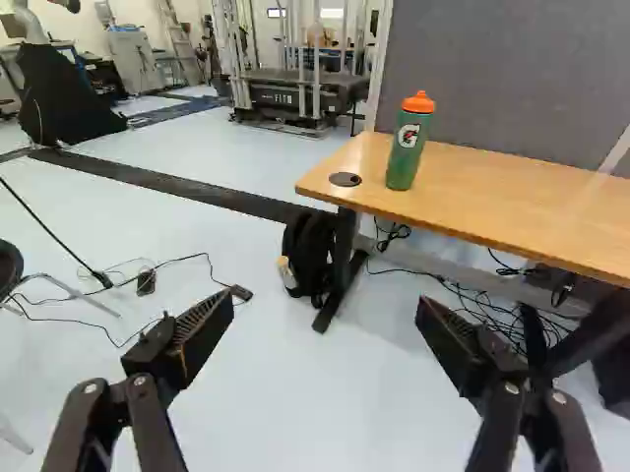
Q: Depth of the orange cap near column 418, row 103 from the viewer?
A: 50.1 centimeters.
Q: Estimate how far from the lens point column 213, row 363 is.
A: 98.3 centimeters.
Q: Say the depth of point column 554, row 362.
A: 86.1 centimeters.
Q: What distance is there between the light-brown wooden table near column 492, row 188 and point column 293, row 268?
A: 81.4 centimeters.
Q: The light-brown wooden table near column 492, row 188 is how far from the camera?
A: 65.4 centimeters.
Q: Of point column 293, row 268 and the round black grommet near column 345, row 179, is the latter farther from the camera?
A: No.
